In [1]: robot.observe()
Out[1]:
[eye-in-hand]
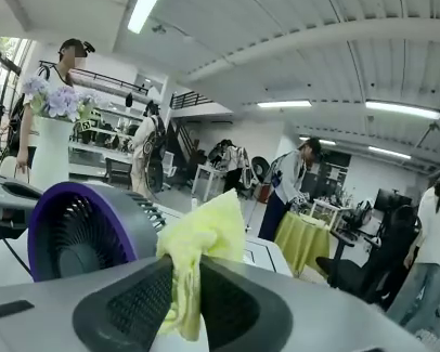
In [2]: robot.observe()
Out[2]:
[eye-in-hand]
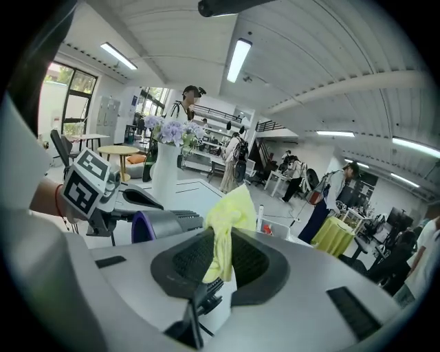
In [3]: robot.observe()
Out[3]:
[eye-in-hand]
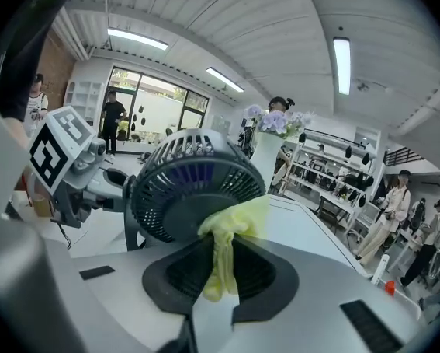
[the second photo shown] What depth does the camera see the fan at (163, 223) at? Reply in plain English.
The depth is 10.3 cm.
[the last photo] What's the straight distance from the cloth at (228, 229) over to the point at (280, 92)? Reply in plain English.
roughly 386.0 cm
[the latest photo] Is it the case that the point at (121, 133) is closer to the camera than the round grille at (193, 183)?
no
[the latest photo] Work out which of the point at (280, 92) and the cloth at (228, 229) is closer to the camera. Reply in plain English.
It looks like the cloth at (228, 229) is nearer.
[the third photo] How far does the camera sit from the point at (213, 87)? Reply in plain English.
It's about 361.7 cm away.
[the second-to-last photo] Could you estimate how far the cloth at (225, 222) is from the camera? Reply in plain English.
Somewhere near 9.8 cm.
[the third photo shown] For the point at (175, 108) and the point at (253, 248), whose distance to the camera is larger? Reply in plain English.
The point at (175, 108), it's more distant.
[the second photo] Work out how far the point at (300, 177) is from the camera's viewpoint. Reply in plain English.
The depth is 265.9 cm.
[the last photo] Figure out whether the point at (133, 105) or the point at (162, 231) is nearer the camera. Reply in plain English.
The nearer one is the point at (162, 231).
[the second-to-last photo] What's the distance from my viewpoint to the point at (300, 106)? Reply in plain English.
Its depth is about 207.1 cm.
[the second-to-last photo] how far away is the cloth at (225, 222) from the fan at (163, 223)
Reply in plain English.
Approximately 7.1 cm.
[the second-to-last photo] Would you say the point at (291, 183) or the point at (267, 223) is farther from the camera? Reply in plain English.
Farther: the point at (291, 183)
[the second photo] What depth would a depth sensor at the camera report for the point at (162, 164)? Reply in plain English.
Its depth is about 30.3 cm.
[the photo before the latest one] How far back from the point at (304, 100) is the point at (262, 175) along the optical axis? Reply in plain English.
That's about 211.7 cm.
